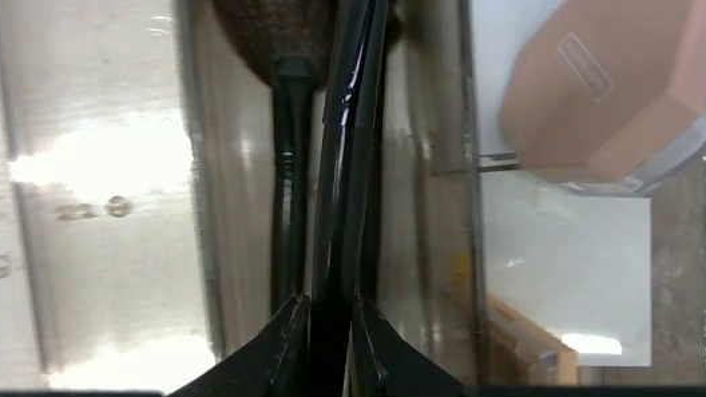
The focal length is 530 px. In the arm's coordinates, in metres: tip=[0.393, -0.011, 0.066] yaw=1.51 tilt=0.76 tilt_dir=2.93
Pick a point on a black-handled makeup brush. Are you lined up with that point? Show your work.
Black-handled makeup brush: at (274, 2)
Going straight down, the gripper lands at: (328, 306)
Error right in the picture ≈ -0.012 m
Error up in the picture ≈ 0.098 m
Picture right, in the arm's axes = (cos(yaw), sin(yaw)) = (cos(1.51), sin(1.51)) = (0.061, 0.998)
Picture up, in the arm's axes = (-sin(yaw), cos(yaw)) = (-0.998, 0.061)
Move = error right · picture right + error up · picture up = -0.012 · (0.061, 0.998) + 0.098 · (-0.998, 0.061) = (-0.099, -0.006) m
New position = tip + move = (0.393, -0.011) + (-0.099, -0.006) = (0.294, -0.017) m
Length of the move = √((-0.099)² + (-0.006)²) = 0.099 m
Lined up (within 0.02 m)? 0.099 ≥ 0.02, so no
